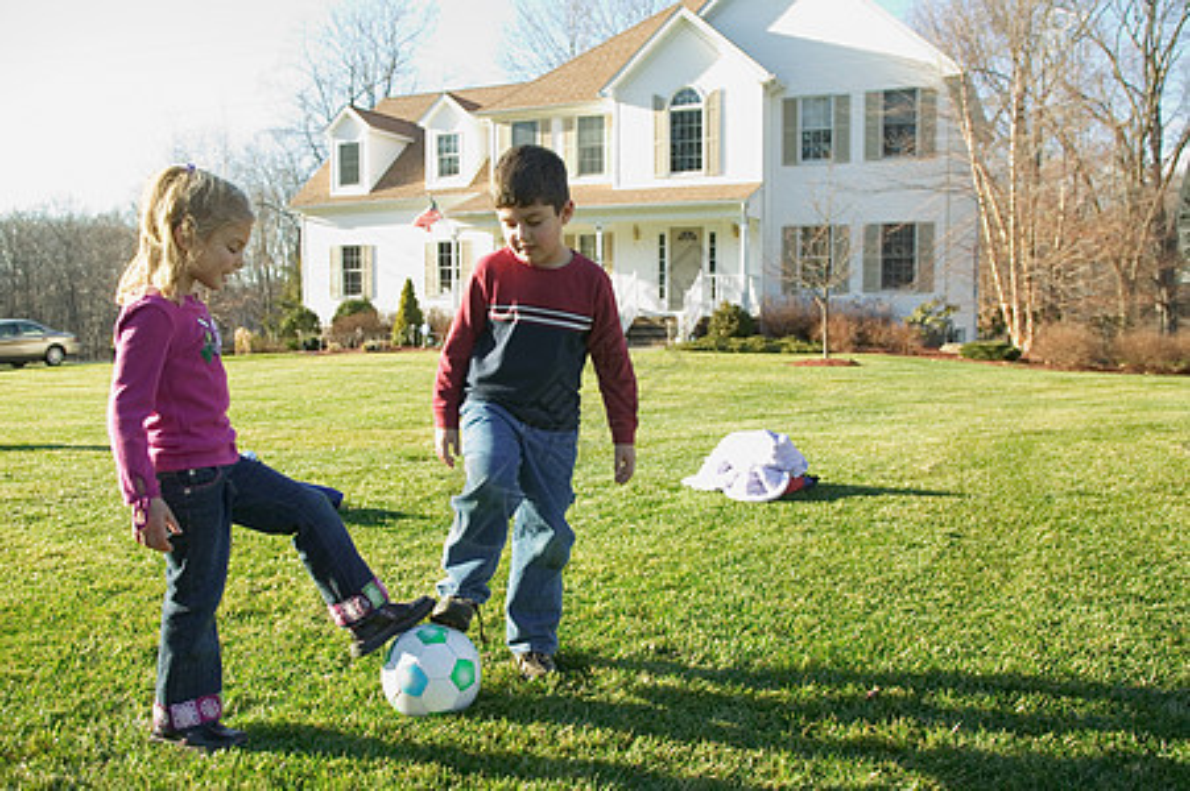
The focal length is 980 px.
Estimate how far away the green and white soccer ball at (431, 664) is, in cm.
283.2
